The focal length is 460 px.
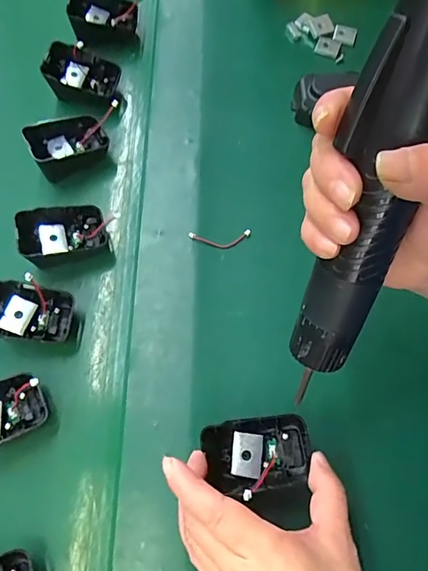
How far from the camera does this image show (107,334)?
1.209 ft

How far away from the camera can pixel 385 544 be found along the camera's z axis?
306mm

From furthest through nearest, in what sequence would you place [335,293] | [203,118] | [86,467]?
[203,118] → [86,467] → [335,293]

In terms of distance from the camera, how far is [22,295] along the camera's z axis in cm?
36.3

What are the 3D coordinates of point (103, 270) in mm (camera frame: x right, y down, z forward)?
(-96, -13, 398)

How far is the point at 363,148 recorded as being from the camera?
19.2 centimetres

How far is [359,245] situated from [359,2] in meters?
0.440

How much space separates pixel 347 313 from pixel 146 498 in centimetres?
19.7

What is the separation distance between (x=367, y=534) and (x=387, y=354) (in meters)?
0.124

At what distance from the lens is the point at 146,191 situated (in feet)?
1.352

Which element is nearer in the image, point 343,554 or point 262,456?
point 343,554

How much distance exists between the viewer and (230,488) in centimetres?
29.7

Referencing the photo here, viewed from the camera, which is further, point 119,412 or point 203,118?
point 203,118

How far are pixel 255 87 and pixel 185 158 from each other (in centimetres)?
11.4

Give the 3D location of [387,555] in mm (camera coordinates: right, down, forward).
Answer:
(114, 178, 302)

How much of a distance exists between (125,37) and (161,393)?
1.181 ft

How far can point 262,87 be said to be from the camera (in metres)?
0.461

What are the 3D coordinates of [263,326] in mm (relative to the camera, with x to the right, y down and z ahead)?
(39, 33, 364)

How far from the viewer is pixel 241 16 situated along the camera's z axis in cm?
48.2

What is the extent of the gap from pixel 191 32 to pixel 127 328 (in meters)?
0.319

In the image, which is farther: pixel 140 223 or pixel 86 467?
pixel 140 223

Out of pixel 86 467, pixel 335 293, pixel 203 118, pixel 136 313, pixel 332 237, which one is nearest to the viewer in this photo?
pixel 332 237

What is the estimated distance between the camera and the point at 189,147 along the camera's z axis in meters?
0.422
